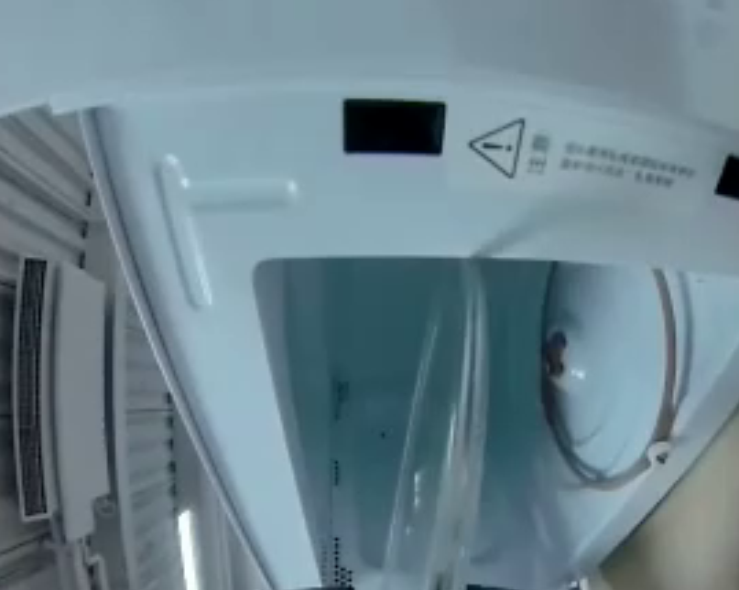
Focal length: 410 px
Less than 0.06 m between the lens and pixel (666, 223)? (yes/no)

No

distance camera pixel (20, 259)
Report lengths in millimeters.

1994 mm

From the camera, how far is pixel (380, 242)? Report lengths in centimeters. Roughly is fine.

11 cm

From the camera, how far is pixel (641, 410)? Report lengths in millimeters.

196 mm

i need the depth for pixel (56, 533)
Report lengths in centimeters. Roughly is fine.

195 cm

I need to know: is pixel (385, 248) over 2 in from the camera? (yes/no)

Yes

